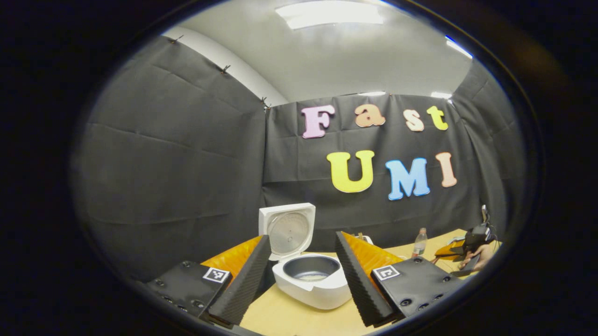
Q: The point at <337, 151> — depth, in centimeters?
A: 109.9 centimeters
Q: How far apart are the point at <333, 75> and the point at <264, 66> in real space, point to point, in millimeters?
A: 1545 millimeters
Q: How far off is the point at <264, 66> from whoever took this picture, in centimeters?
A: 248.7 centimeters
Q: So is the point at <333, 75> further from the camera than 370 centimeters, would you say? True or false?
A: False
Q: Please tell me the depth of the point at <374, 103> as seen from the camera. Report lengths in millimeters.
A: 1092 millimeters
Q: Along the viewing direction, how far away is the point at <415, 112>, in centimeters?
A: 93.9 centimeters
